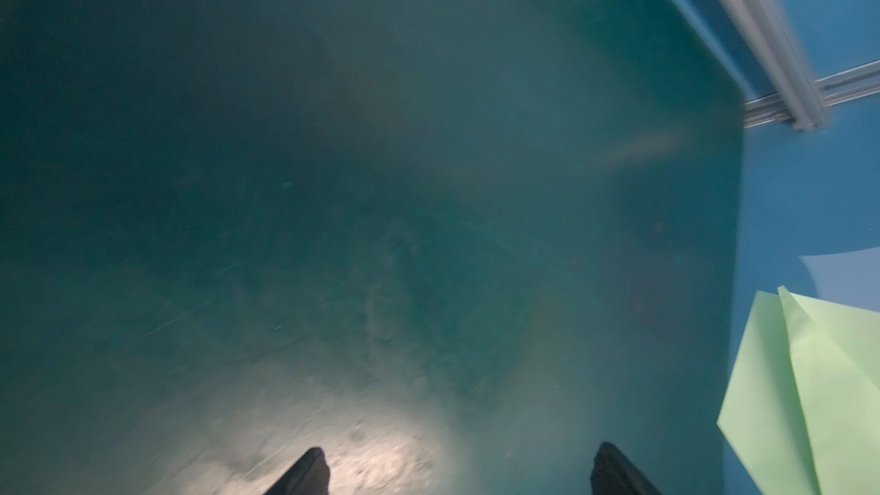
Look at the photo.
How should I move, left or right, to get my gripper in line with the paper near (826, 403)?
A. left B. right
B. right
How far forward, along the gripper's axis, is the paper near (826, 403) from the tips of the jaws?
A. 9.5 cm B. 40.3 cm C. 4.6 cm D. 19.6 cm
A. 9.5 cm
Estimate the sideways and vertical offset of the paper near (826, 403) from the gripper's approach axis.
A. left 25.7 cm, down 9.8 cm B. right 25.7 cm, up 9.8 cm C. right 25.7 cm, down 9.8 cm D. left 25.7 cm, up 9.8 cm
C. right 25.7 cm, down 9.8 cm
